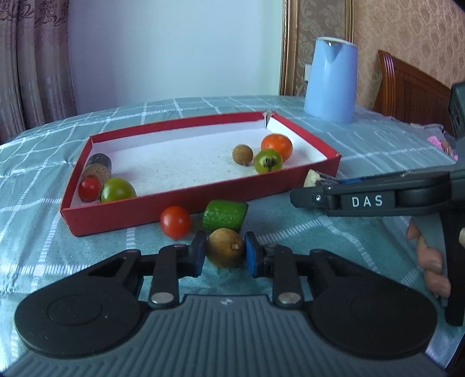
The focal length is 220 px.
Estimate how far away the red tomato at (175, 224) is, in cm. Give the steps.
True span ≈ 2.7 cm
Edges: (171, 206), (179, 238)
Span in pixels = √((179 − 171)² + (238 − 206)²) = 33 px
Depth = focal length × true span / span in pixels = 220 × 2.7 / 33 = 18.0 cm
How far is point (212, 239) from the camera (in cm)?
13.7
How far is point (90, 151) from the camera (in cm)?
27.3
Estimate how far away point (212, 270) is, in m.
0.147
